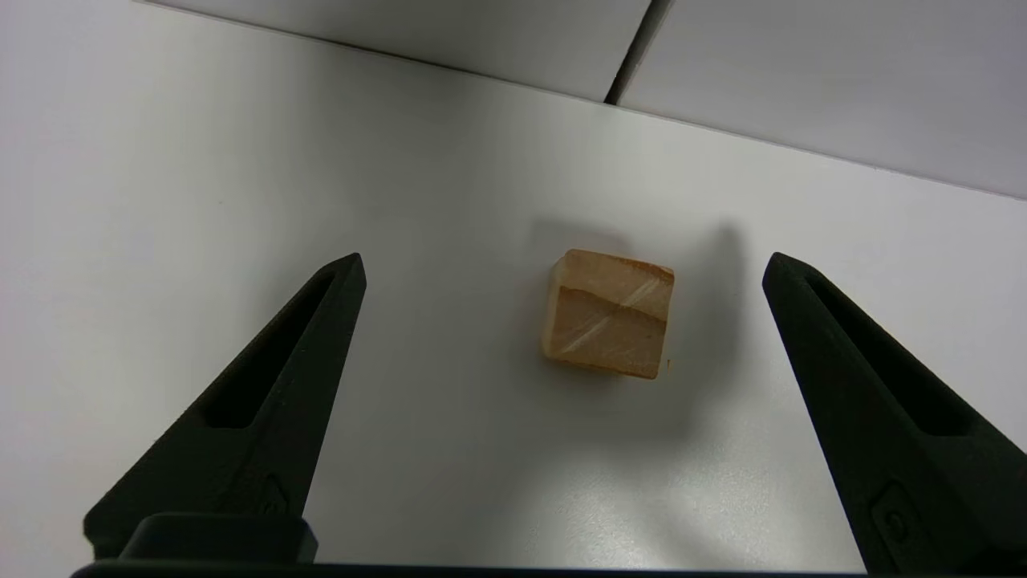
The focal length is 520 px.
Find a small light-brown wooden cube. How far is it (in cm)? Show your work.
Pixel: (611, 290)
Edges: (597, 368), (617, 257)
Span in pixels = √((617 − 597)² + (368 − 257)²) = 113 px
Physical span ≈ 2.8 cm
Depth = focal length × physical span / span in pixels = 520 × 2.8 / 113 = 12.9 cm
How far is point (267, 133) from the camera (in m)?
0.157
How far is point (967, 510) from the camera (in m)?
0.067
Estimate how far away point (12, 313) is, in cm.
14.6
